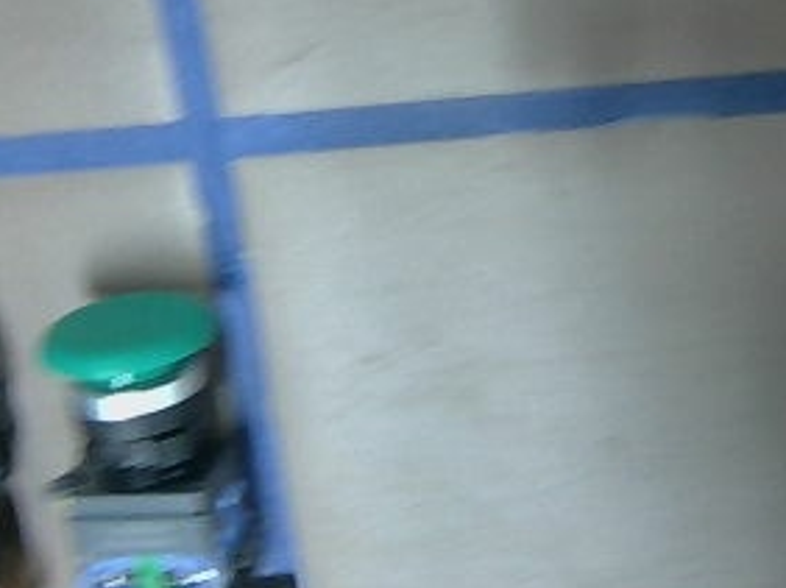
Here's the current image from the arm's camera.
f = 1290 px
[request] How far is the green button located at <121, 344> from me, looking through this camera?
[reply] 29 centimeters
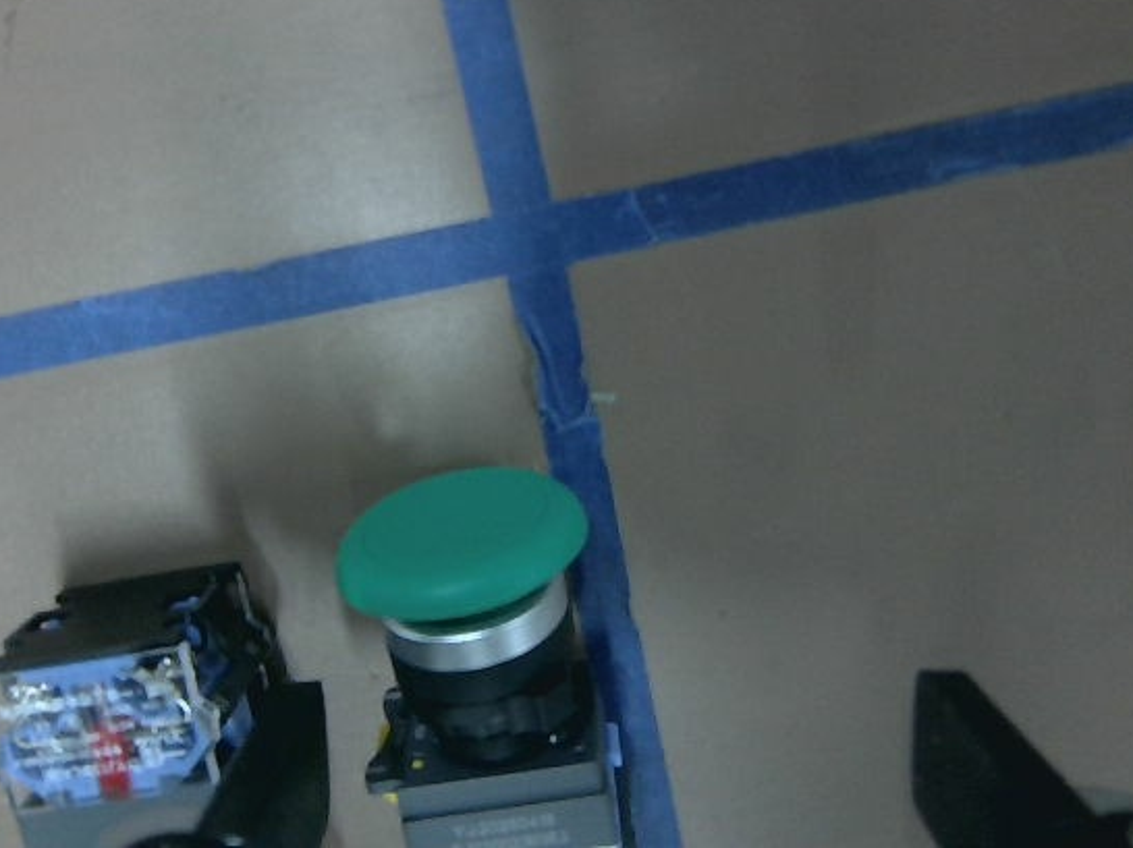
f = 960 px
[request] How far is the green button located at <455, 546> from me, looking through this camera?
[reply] 14 centimeters
